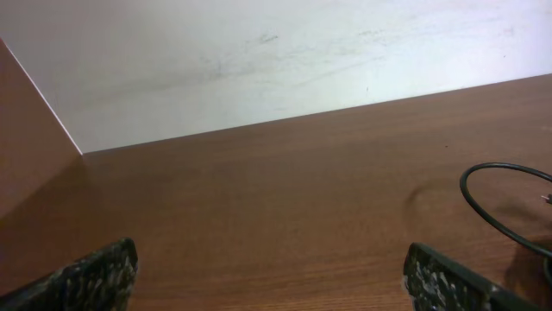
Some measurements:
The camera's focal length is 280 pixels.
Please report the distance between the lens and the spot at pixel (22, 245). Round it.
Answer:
0.43m.
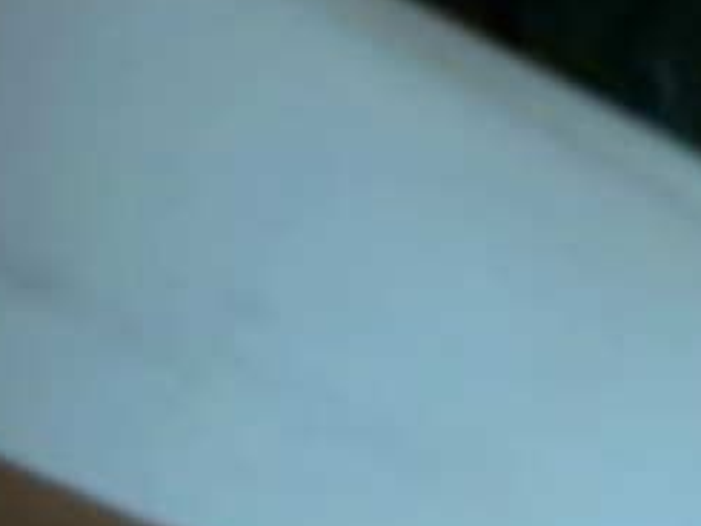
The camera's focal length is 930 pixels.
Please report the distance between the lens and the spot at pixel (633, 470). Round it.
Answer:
0.63m.
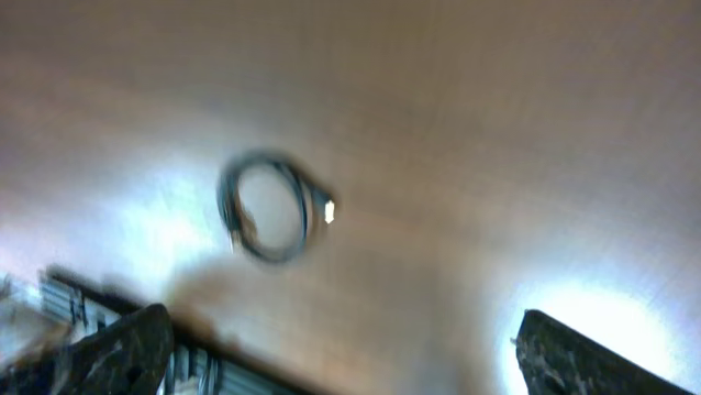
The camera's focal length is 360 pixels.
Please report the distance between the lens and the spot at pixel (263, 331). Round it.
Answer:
0.46m.
